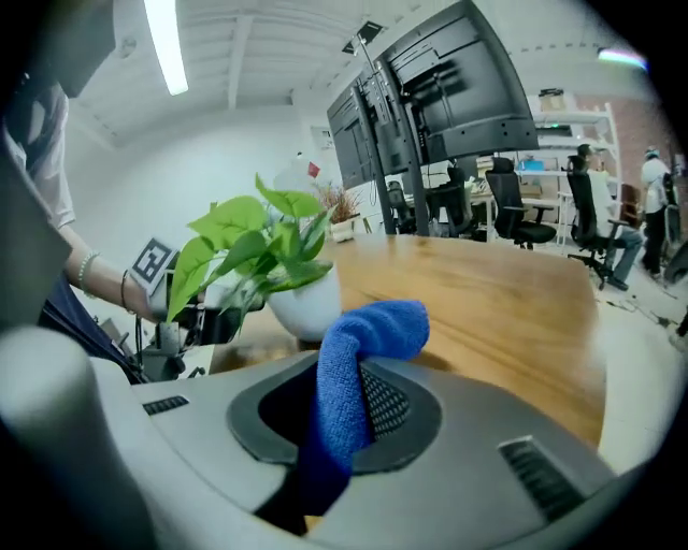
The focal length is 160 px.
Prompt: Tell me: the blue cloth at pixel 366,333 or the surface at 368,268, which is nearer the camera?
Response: The blue cloth at pixel 366,333.

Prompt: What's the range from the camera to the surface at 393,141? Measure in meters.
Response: Around 0.622 meters.

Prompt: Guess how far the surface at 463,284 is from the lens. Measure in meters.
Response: Around 0.215 meters.

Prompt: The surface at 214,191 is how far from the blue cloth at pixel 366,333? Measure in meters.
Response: Around 2.309 meters.

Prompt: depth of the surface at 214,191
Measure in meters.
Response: Around 1.521 meters.

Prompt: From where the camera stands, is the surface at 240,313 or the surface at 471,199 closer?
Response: The surface at 240,313.

